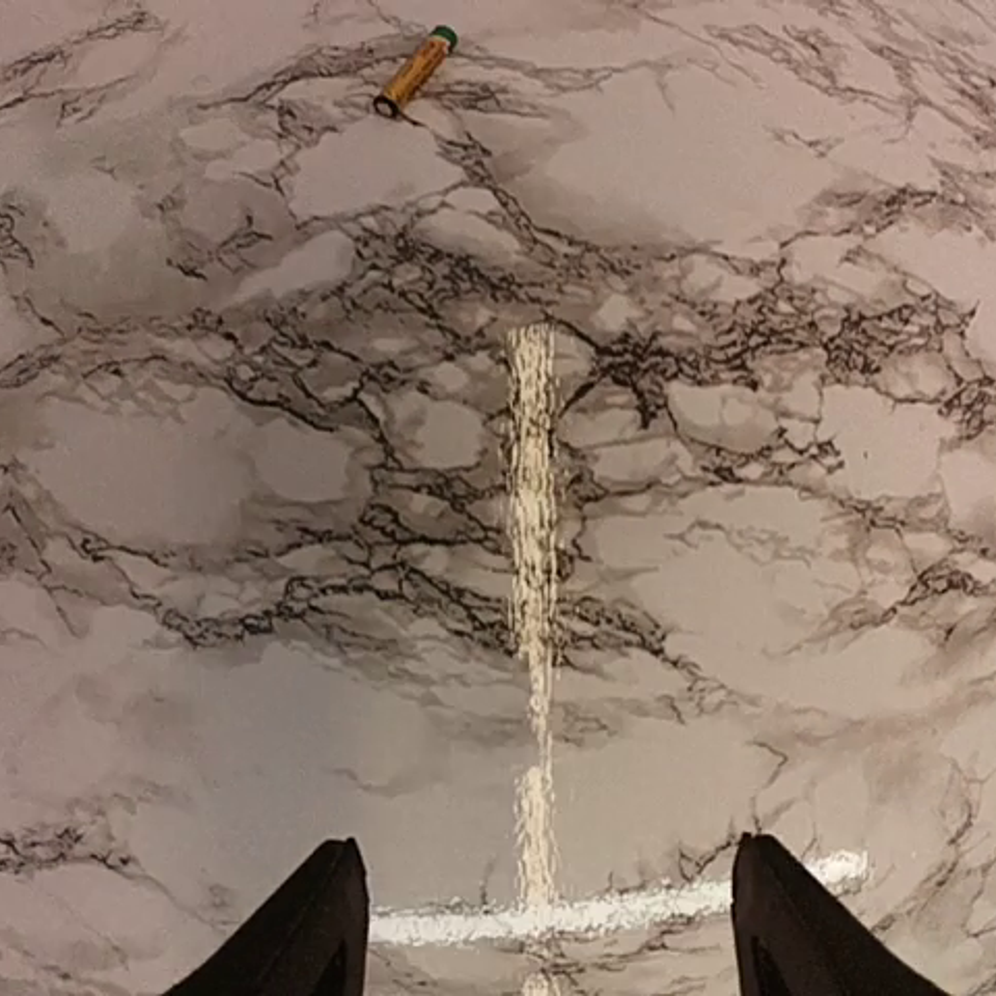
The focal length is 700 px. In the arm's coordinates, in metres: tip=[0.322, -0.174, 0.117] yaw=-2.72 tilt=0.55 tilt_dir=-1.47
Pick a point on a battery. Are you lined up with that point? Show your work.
Battery: pixel (438, 42)
Where the gripper would land: (481, 728)
Offset right in the picture ≈ -0.017 m
Offset up in the picture ≈ 0.233 m
Picture right, in the arm's axes = (cos(yaw), sin(yaw)) = (cos(-2.72), sin(-2.72)) = (-0.912, -0.409)
Picture up, in the arm's axes = (-sin(yaw), cos(yaw)) = (0.409, -0.912)
Move = offset right × picture right + offset up × picture up = -0.017 × (-0.912, -0.409) + 0.233 × (0.409, -0.912) = (0.111, -0.206) m
New position = tip + move = (0.322, -0.174) + (0.111, -0.206) = (0.433, -0.380) m
Length of the move = √(0.111² + (-0.206)²) = 0.234 m
Lined up (within 0.02 m)? 0.234 ≥ 0.02, so no
